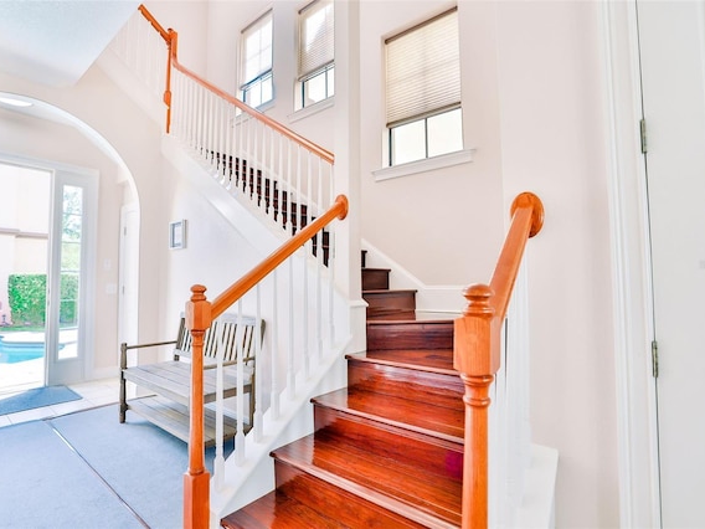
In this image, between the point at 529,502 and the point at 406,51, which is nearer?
the point at 529,502

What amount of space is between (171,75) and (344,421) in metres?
4.04

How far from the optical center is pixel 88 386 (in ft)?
14.0

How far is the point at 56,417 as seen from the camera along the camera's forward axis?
3.27 meters

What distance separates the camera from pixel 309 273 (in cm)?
238

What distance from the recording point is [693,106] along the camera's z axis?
1210 millimetres

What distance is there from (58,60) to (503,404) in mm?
3880

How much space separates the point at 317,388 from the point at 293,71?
390 centimetres

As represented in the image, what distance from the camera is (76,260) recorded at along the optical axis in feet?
14.5

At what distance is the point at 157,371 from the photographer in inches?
119

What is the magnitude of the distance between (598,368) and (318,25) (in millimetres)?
4469

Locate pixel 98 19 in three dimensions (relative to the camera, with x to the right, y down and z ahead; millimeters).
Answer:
(-1723, -1663, 2531)

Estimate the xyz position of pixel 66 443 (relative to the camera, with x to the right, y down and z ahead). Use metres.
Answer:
(-2.12, 1.33, 2.76)

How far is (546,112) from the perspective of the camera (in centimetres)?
150

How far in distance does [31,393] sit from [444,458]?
459 cm

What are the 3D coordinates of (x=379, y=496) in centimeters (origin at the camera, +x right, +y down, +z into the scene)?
(9, 82, 134)

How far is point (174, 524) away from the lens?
1.85 meters

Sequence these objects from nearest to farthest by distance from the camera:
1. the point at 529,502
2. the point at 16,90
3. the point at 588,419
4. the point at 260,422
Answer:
the point at 529,502
the point at 588,419
the point at 260,422
the point at 16,90

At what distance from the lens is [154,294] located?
12.8 feet

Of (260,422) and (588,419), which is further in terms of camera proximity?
(260,422)

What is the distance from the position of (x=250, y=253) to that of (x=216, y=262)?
1.70 feet

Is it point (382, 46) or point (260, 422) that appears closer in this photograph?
point (260, 422)

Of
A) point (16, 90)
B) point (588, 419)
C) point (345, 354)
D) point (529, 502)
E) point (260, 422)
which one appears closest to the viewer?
point (529, 502)
